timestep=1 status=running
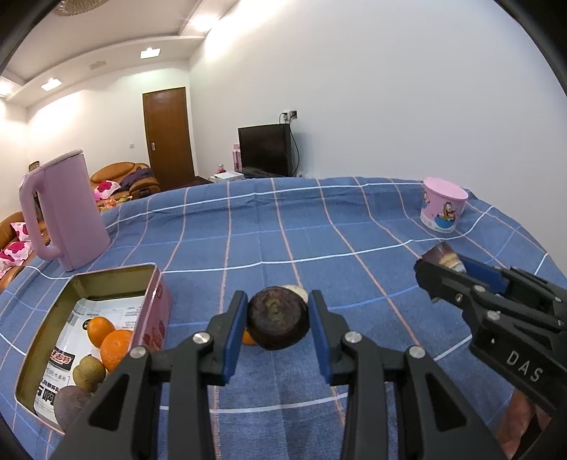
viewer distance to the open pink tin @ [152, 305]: 6.7 in
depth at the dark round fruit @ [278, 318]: 4.4 in
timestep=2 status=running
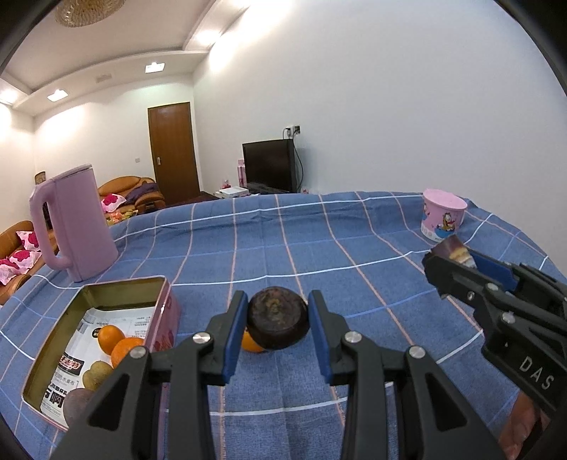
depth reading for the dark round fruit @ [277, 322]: 4.3 in
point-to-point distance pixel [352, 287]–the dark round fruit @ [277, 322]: 6.9 in
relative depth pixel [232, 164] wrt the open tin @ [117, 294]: 101.6 in
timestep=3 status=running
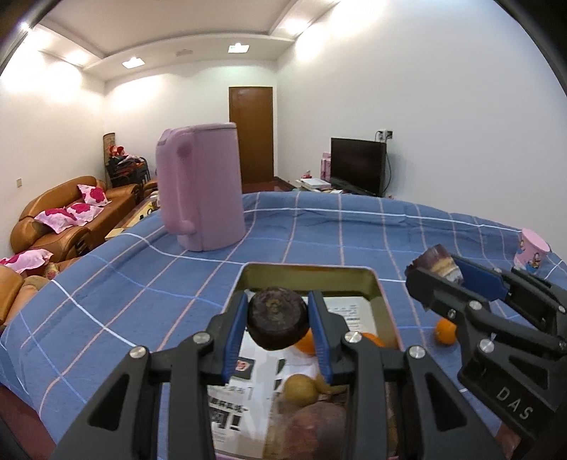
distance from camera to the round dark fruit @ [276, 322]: 4.3 in
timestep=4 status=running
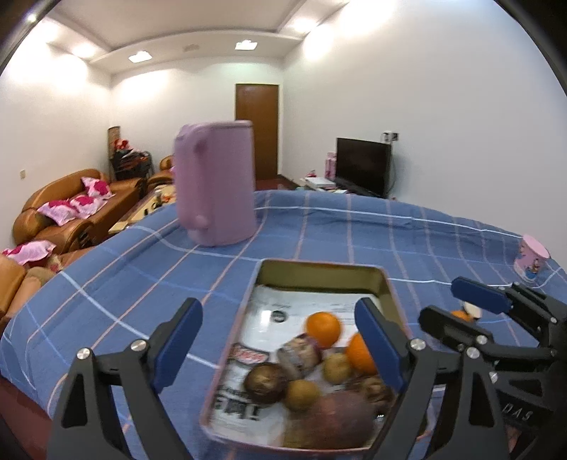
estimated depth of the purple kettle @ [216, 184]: 12.9 in
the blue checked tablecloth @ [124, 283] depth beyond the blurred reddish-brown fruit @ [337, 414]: 6.0 in
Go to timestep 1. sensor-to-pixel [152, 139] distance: 129.0 in
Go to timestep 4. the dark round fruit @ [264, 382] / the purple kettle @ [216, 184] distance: 11.4 in
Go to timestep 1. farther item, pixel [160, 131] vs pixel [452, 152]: Pixel [160, 131]
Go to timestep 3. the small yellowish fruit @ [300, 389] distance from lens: 5.1 in
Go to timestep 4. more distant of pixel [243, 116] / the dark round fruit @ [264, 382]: Pixel [243, 116]
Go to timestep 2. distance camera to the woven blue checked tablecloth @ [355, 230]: 15.9 in
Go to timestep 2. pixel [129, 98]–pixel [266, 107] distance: 124.5 in
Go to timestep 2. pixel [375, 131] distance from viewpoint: 41.5 in
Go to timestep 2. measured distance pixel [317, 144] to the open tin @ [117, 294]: 61.7 in
